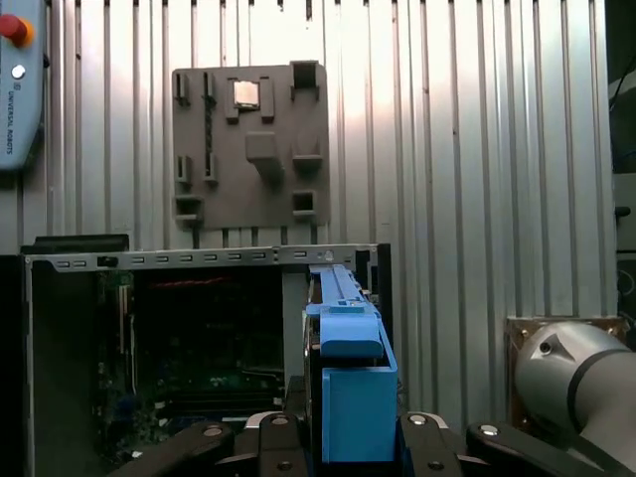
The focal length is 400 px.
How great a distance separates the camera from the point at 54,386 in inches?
15.92

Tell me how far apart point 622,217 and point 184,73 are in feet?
3.500

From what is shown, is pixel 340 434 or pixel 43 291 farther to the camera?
pixel 43 291

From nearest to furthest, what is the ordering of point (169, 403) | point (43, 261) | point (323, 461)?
point (323, 461)
point (43, 261)
point (169, 403)

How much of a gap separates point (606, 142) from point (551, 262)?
18.7 centimetres

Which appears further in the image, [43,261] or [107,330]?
[107,330]

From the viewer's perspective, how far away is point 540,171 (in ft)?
1.783

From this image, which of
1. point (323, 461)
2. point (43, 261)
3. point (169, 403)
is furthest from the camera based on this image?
point (169, 403)

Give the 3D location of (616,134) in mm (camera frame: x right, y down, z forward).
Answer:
(1085, -391, 1406)

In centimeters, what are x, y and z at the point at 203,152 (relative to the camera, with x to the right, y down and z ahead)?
(-15.0, -12.1, 52.5)

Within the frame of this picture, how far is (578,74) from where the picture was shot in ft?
1.799

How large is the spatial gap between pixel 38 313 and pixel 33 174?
0.256 meters

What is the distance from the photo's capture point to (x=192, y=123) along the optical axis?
0.528 m

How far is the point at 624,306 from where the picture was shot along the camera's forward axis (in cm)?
134.4

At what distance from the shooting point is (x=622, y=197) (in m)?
0.994

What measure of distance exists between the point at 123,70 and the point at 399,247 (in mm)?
451

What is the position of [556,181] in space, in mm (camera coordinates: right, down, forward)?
(334, -86, 543)

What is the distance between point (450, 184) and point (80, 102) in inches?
20.46

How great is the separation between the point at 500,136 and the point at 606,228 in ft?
0.641

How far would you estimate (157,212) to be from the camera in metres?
0.533

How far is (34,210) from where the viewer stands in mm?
530

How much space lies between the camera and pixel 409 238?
53.7 cm
